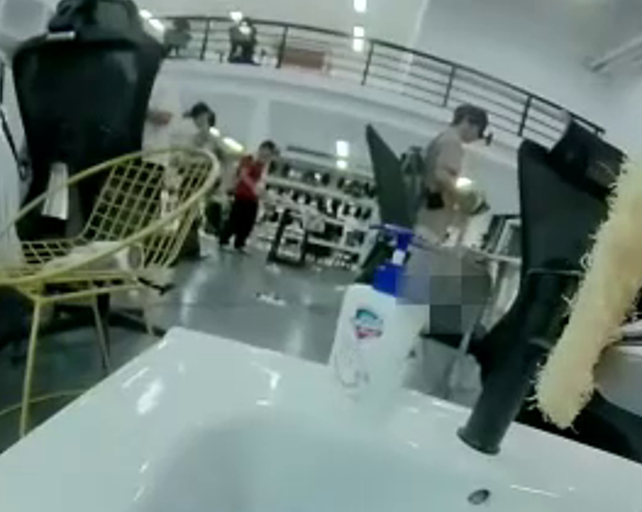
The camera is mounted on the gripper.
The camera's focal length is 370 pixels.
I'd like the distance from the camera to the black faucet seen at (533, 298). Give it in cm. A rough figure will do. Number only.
32
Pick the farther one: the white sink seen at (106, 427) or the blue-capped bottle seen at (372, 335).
blue-capped bottle
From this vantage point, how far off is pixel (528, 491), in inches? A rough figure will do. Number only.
11
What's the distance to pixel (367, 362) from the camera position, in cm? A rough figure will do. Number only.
31
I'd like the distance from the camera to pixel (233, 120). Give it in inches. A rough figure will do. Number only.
232
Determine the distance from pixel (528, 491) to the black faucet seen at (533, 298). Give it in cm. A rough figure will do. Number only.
18
